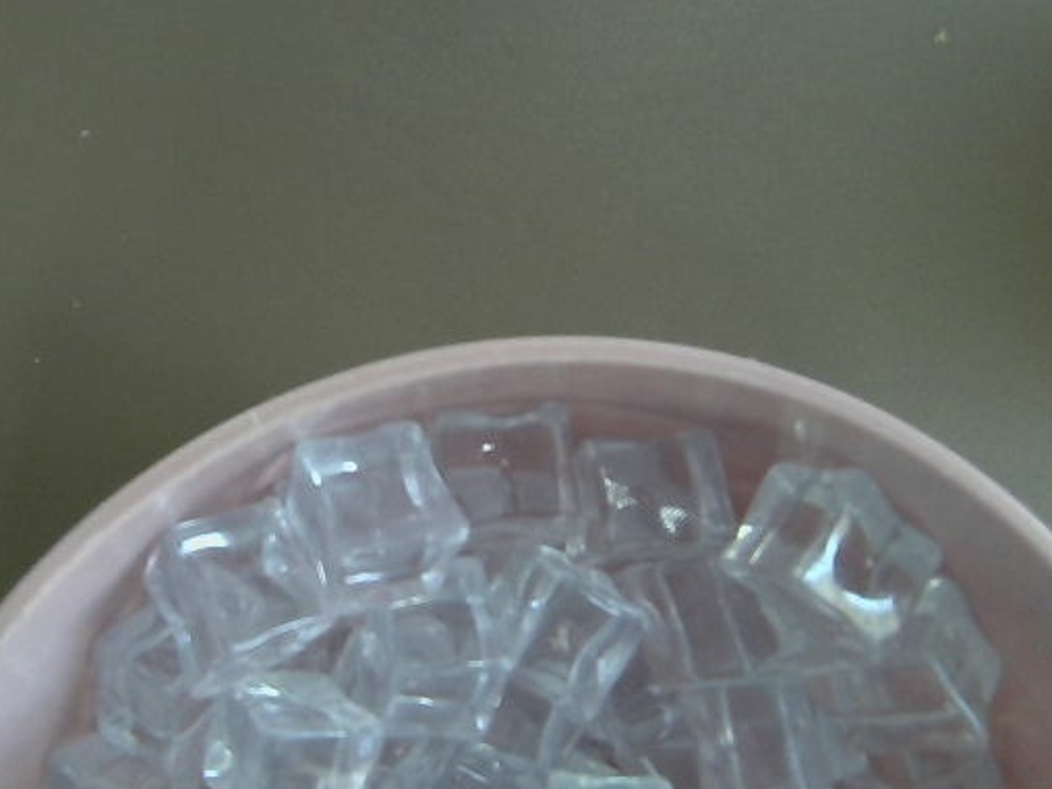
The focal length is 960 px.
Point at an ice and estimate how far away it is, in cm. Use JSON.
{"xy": [380, 527], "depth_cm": 15.9}
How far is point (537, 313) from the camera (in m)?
0.233
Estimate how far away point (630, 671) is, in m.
0.169
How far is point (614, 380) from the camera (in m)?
0.141
